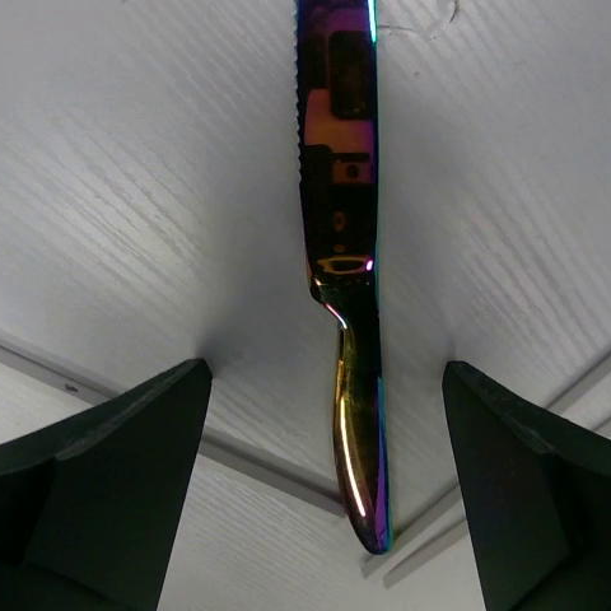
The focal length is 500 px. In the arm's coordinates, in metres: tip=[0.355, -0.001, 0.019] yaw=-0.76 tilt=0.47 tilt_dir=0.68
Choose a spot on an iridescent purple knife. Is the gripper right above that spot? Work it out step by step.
Iridescent purple knife: at (336, 28)
Going straight down, the gripper lands at: (325, 370)
Offset right in the picture: about 0.003 m
Offset up in the picture: about 0.090 m
Picture right, in the arm's axes = (cos(yaw), sin(yaw)) = (cos(-0.76), sin(-0.76)) = (0.725, -0.689)
Picture up, in the arm's axes = (-sin(yaw), cos(yaw)) = (0.689, 0.725)
Move = offset right * picture right + offset up * picture up = 0.003 * (0.725, -0.689) + 0.090 * (0.689, 0.725) = (0.064, 0.063) m
Target = tip + move = (0.355, -0.001) + (0.064, 0.063) = (0.419, 0.062) m
Length of the move = sqrt(0.064^2 + 0.063^2) = 0.090 m
Lined up (within 0.02 m)? 0.090 >= 0.02, so no
